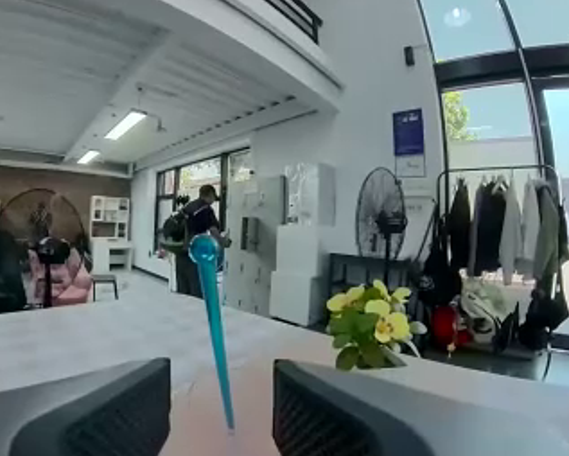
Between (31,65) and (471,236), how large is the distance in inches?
170.76

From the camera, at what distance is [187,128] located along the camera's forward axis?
4123 mm

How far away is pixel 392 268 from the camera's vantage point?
7.673ft

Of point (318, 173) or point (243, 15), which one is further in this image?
point (318, 173)

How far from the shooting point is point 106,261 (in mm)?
4647

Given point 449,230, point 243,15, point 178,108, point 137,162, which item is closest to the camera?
point 243,15

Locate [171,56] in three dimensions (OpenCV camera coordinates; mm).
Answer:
(-1017, -1670, 2167)

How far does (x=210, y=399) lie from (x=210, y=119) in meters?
4.157

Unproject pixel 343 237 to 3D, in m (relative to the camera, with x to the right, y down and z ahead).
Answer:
(0.645, 0.106, 2.958)

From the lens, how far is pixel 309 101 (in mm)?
2800

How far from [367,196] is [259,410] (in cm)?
212.6

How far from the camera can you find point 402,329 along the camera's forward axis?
274 mm

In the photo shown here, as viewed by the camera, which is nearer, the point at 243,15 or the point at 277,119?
the point at 243,15

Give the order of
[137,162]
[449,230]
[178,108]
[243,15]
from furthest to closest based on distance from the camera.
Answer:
1. [137,162]
2. [178,108]
3. [449,230]
4. [243,15]

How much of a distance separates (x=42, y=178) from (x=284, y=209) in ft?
16.589

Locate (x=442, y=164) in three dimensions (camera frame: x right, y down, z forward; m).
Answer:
(1.472, -0.576, 2.380)

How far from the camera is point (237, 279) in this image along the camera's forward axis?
10.831ft

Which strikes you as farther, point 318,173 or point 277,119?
point 277,119

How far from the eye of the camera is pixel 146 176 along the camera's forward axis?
496.9cm

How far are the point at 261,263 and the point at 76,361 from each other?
277.9 centimetres

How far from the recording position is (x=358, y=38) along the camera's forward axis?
2811 millimetres

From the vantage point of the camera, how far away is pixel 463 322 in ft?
6.543

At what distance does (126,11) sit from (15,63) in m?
1.739
